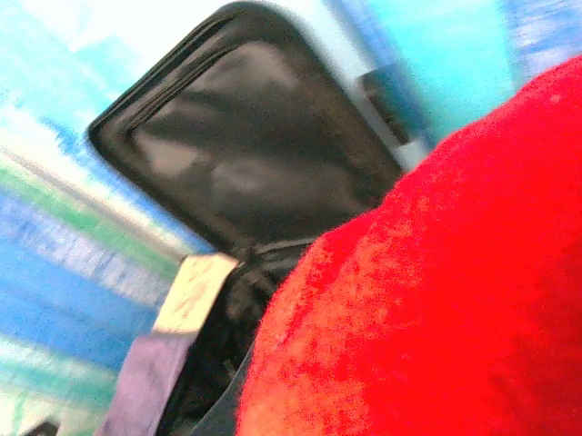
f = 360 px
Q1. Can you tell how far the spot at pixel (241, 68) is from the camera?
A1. roughly 32 cm

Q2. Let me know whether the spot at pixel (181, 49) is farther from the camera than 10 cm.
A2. yes

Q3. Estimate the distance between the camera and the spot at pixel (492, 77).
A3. roughly 33 cm

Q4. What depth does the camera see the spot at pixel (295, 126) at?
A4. roughly 36 cm

